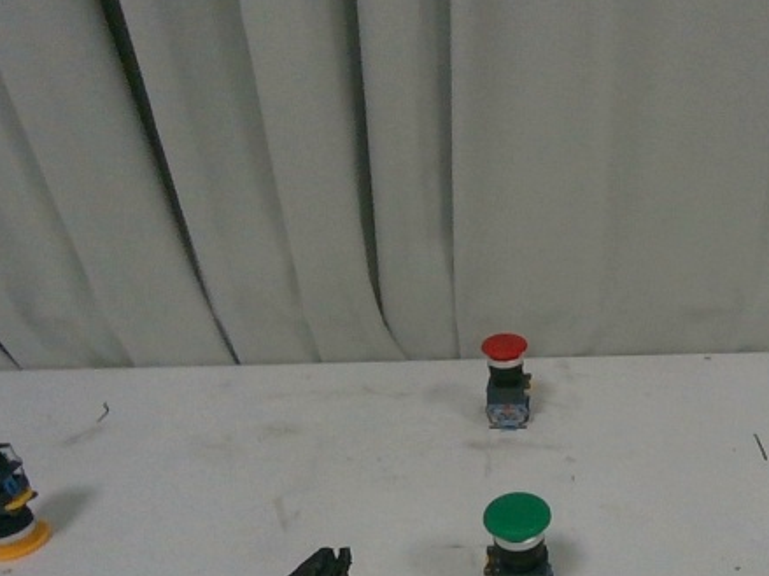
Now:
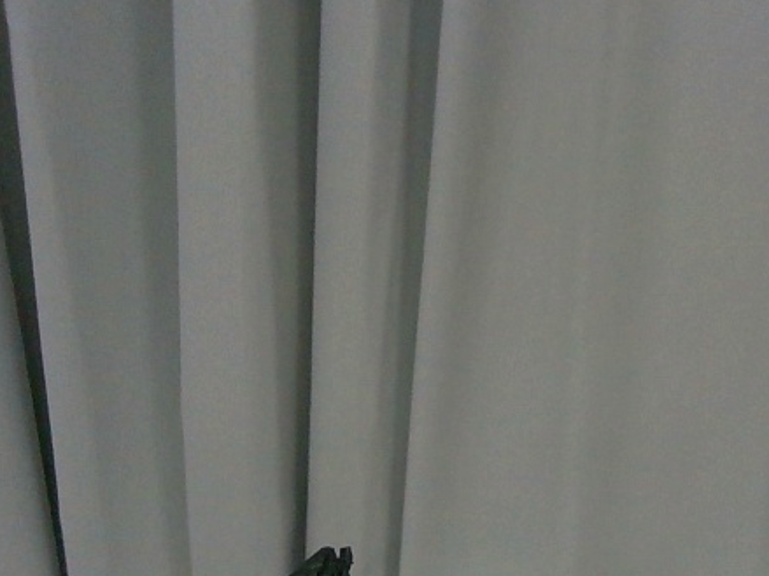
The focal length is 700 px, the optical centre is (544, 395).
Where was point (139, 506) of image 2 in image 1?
[220, 124]
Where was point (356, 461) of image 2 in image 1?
[405, 66]
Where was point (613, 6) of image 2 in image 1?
out of view
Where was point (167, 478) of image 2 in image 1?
[240, 96]
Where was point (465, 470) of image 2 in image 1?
[504, 72]
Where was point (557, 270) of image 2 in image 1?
out of view
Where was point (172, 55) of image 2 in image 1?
out of view
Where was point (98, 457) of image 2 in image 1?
[178, 75]
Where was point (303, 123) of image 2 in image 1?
out of view
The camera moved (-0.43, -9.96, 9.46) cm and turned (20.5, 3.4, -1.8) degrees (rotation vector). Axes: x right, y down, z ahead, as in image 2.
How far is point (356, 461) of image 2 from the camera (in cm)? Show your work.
Same point in image 1: (405, 66)
Lens distortion: small
With the camera's turn undone = (405, 66) rotated by (-20.5, -3.4, 1.8) degrees = (382, 331)
Parallax in y = 331 - 461 = -130 px
Pixels from centre = 331 - 395 = -64 px
Depth = (focal length × move down - pixels from centre × move ahead) / parallax = (700 × (-9.96) - (-64) × 9.46) / (-130) = (-6972 - (-605.44)) / (-130) = -6366.56 / (-130) = 49.0 cm
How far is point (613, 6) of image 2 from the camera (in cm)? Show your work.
Same point in image 1: out of view, so can't triangulate
Depth by eye ≈ 41.7 cm
